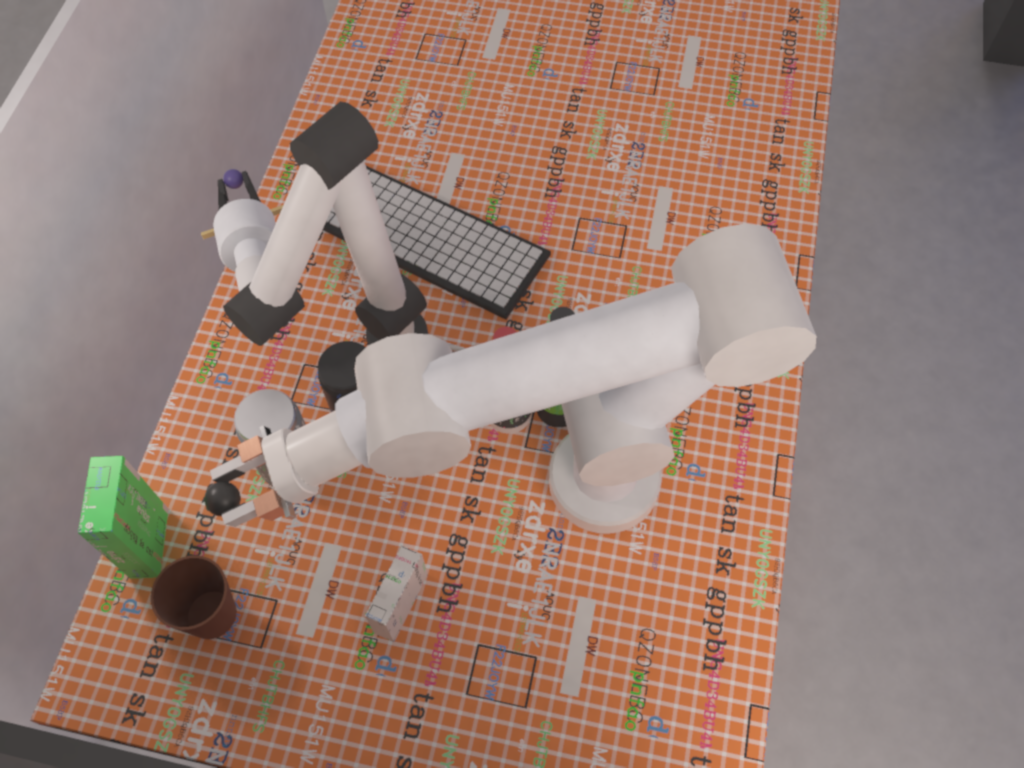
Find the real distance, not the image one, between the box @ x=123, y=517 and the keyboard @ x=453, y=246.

Close to 0.60 metres.

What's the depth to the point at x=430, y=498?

It's 1.32 metres away.

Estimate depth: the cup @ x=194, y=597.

It's about 1.25 metres away.

